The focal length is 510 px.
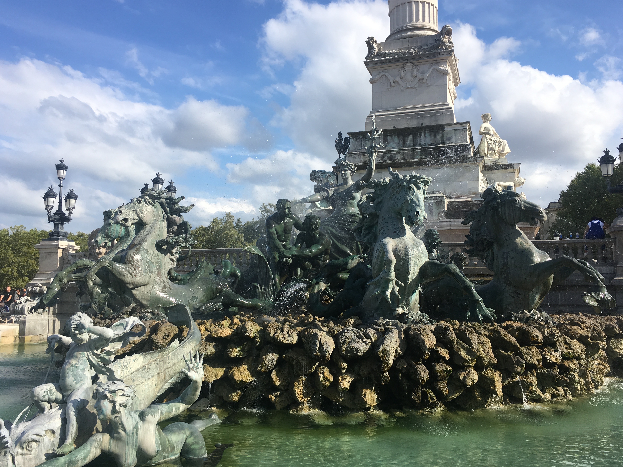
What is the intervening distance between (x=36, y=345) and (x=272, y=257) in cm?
702

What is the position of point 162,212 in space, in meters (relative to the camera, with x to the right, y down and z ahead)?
(-2.23, -0.32, 7.66)

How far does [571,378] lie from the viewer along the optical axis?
563cm

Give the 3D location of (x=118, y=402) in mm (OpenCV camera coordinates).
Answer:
(-1255, 1102, 3351)

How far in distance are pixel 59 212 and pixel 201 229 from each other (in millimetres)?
27056

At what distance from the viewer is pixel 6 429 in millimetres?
3393

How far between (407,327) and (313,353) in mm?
1056

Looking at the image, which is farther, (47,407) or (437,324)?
(437,324)

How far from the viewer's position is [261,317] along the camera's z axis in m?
6.52

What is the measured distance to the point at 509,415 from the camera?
16.5ft

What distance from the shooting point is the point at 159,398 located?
16.7 ft

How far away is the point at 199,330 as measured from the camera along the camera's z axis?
16.2 feet

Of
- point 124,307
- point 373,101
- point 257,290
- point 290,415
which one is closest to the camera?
point 290,415

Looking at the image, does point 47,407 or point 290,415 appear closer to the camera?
point 47,407

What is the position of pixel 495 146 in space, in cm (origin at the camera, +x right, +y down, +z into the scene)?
(693, -327, 1930)

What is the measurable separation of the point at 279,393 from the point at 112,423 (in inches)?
80.4

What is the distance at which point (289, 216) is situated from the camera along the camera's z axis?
8755 mm

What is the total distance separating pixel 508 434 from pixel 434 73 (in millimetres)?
14463

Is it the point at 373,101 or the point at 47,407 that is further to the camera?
the point at 373,101

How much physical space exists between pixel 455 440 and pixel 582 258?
27.6 ft

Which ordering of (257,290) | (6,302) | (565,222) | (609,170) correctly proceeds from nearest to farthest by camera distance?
(257,290) → (609,170) → (6,302) → (565,222)

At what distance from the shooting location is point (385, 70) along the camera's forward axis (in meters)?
17.4

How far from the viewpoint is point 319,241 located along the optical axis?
8783 mm
